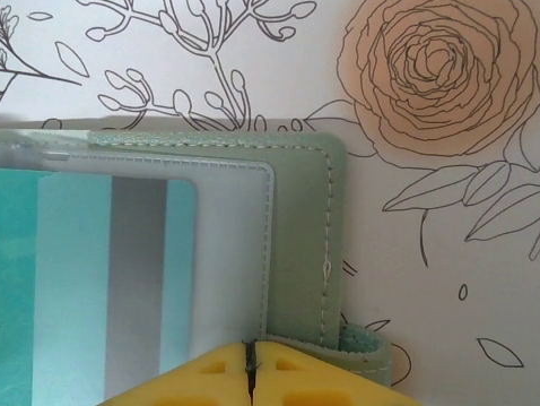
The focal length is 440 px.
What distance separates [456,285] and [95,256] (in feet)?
0.255

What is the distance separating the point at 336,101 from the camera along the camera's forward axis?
9.2cm

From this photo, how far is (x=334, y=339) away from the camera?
9.6cm

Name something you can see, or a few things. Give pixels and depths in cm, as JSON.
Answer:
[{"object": "card holder", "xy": [304, 221], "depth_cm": 9.3}, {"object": "credit card", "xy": [71, 299], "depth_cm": 9.7}]

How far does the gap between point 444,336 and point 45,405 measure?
3.64 inches

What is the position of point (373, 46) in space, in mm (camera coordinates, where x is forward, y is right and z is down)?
(89, 21, -31)

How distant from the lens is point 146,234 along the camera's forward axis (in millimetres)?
94

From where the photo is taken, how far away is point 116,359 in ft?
0.321

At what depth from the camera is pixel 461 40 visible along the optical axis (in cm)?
8.7

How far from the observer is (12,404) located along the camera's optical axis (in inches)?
4.03

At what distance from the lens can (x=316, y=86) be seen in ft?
0.304

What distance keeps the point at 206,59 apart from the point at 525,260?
0.078m

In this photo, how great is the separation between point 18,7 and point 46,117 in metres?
0.027

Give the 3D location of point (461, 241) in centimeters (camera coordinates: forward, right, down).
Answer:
(9.2, 3.9, 0.8)

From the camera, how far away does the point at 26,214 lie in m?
0.096
